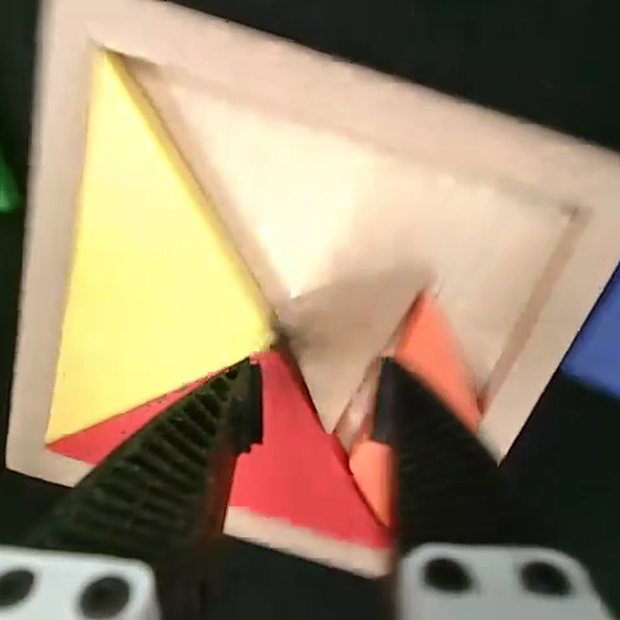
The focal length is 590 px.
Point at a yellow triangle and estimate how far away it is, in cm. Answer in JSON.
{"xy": [165, 306], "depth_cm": 14.0}
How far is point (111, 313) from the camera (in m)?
0.141
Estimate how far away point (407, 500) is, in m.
0.090
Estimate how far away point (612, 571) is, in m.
0.174
